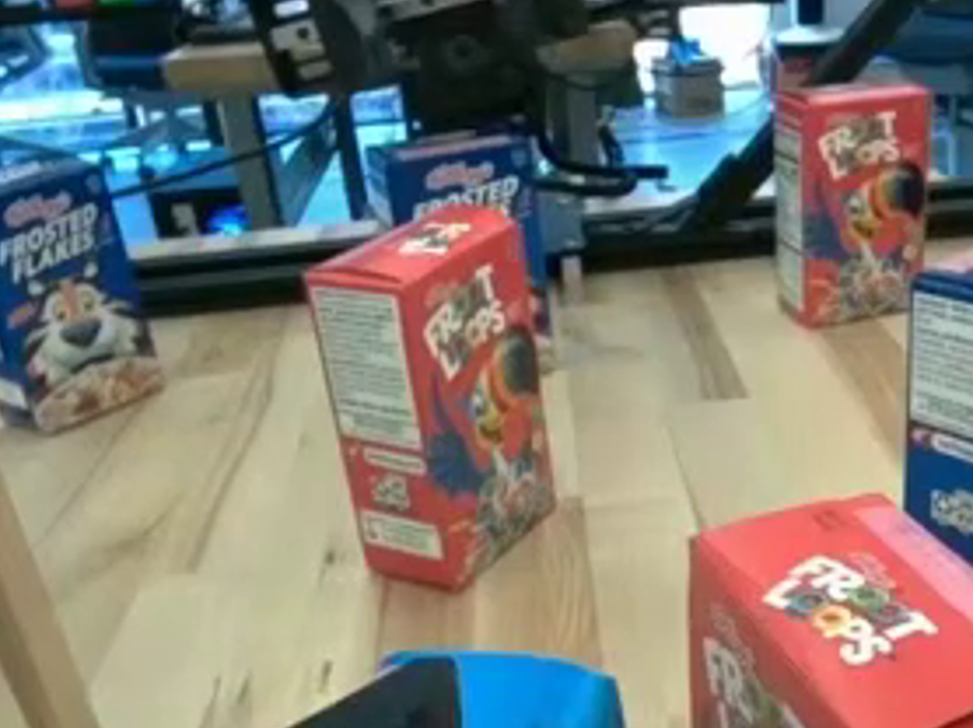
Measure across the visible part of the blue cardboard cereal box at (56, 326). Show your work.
Physical size ≈ 12.9 cm
Edges: (4, 168), (87, 417)
Size in pixels = √((87 − 4)² + (417 − 168)²) = 262 px
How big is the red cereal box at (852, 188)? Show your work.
Physical size ≈ 12.8 cm
Edges: (852, 85), (852, 316)
Size in pixels = 316 − 85 = 231 px
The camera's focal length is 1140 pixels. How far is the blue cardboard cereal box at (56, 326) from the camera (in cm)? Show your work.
Distance from the camera = focal length × physical size ÷ size in pixels = 1140 × 12.9 ÷ 262 = 56.1 cm
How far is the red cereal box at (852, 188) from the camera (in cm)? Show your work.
Distance from the camera = focal length × physical size ÷ size in pixels = 1140 × 12.8 ÷ 231 = 63.2 cm
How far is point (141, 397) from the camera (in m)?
0.627
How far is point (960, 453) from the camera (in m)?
0.359
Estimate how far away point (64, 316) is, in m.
0.584
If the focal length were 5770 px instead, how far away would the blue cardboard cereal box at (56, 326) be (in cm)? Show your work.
Distance from the camera = focal length × physical size ÷ size in pixels = 5770 × 12.9 ÷ 262 = 284.1 cm
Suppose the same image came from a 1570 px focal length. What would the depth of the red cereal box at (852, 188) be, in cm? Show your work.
Distance from the camera = focal length × physical size ÷ size in pixels = 1570 × 12.8 ÷ 231 = 87.0 cm
